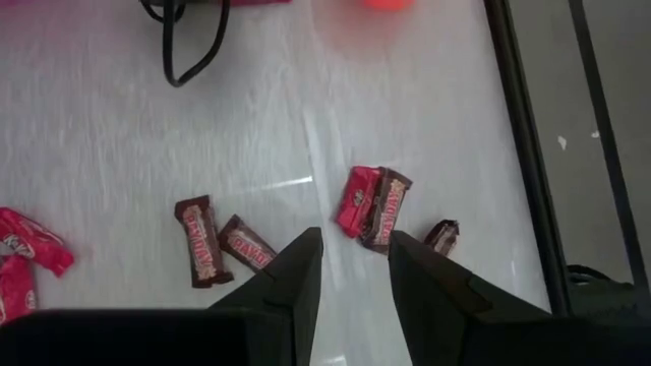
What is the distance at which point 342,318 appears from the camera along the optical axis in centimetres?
37.7

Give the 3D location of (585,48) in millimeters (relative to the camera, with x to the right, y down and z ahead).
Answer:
(1216, -636, 1524)

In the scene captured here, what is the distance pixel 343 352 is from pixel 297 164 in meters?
0.222

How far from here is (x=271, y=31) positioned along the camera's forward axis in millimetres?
390

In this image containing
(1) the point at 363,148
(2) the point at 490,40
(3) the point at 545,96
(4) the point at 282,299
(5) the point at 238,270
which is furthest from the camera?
(3) the point at 545,96

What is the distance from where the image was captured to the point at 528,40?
1473 mm

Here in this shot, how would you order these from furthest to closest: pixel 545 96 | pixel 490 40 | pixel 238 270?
1. pixel 545 96
2. pixel 490 40
3. pixel 238 270

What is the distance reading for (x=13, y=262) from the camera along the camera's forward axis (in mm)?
311

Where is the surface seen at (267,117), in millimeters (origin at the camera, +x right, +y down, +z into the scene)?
(-68, -77, 381)

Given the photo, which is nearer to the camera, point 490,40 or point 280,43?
point 280,43

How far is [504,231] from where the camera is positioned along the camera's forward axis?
41.7cm

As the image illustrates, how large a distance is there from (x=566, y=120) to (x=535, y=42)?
38.2 centimetres

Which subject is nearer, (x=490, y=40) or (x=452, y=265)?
(x=452, y=265)

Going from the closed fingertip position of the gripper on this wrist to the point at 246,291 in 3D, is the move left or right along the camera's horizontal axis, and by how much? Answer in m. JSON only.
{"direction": "left", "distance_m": 0.026}

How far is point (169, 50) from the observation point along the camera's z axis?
36.9 cm

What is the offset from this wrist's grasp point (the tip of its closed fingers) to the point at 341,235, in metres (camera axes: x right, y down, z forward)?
(0.008, 0.041, 0.275)

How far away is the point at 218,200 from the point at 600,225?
69.17 inches

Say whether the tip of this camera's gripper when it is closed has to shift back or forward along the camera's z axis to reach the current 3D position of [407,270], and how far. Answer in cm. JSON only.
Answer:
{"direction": "back", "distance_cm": 2.3}

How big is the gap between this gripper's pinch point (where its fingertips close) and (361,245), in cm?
28.5

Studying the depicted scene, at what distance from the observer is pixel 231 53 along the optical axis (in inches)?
14.98

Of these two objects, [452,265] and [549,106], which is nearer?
[452,265]

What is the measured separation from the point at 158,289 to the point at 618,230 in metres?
1.893

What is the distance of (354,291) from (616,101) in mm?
1833

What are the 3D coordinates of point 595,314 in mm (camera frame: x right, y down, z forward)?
(626, 304, 755)

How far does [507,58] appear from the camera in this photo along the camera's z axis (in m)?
0.424

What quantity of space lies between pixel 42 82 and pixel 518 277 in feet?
1.950

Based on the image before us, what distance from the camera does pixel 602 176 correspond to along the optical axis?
1.488 metres
